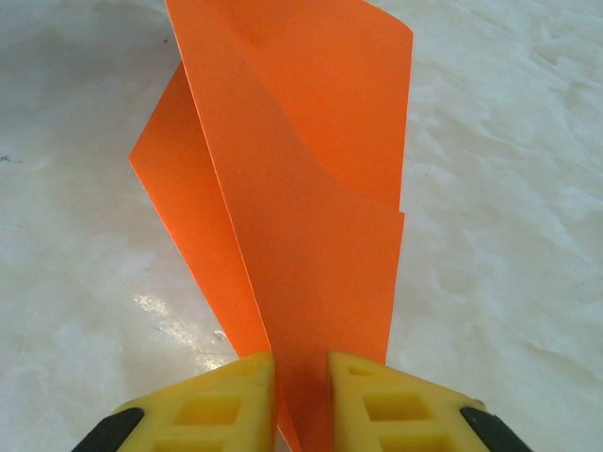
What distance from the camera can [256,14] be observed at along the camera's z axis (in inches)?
6.01

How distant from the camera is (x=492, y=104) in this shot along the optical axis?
156mm

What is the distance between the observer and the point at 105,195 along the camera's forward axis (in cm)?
12.7

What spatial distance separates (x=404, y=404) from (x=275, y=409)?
29mm

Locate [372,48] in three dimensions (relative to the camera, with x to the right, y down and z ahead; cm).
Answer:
(3.0, -7.6, 15.5)

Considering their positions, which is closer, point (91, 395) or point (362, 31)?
point (91, 395)

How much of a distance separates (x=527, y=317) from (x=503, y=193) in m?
0.046

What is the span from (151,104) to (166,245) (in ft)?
0.214

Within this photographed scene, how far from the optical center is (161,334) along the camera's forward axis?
10.6 cm

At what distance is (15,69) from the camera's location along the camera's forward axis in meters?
0.154

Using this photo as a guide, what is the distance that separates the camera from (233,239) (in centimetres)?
11.4

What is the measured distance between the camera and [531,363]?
0.349ft

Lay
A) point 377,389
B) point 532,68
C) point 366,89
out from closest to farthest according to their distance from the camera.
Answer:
point 377,389 → point 366,89 → point 532,68

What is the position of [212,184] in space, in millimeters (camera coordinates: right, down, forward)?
(-30, -15, 123)

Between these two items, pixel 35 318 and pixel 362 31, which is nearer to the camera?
pixel 35 318

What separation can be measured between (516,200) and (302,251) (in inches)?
3.31

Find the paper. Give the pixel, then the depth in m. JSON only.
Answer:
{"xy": [311, 188], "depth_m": 0.118}

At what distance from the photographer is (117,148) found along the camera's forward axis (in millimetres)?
137
